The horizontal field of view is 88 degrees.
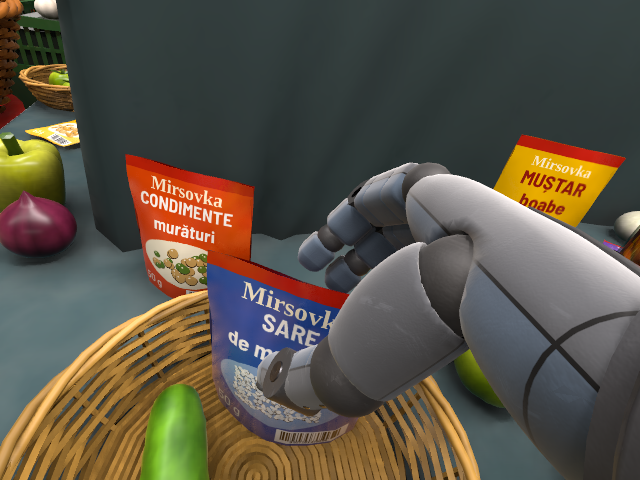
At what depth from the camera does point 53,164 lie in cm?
28.3

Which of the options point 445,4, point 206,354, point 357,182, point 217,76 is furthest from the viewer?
point 357,182

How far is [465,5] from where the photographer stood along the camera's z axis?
266mm

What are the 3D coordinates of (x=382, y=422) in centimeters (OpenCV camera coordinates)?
(3.8, 11.2, 20.2)

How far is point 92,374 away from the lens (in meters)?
0.17

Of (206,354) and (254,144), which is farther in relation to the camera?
(254,144)

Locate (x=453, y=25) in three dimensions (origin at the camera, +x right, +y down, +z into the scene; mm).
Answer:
(110, -177, 272)

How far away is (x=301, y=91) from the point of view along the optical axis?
268 mm

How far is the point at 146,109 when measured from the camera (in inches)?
9.33

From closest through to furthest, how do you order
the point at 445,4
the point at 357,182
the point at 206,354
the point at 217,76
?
the point at 206,354 → the point at 217,76 → the point at 445,4 → the point at 357,182

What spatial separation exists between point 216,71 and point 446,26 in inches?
7.49

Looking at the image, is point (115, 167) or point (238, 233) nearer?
point (238, 233)

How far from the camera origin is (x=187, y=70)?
237 mm

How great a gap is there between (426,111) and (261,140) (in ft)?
0.52

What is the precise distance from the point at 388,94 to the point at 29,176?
309mm

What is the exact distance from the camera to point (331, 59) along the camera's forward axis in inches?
10.18

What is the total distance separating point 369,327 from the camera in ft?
0.25

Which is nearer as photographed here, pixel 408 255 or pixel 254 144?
pixel 408 255

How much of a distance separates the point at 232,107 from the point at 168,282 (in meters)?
0.14

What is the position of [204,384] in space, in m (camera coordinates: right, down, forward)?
(-0.070, 0.087, 0.199)

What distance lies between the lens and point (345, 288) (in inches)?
6.61

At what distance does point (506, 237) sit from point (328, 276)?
0.364ft

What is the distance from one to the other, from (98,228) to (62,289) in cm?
7.5
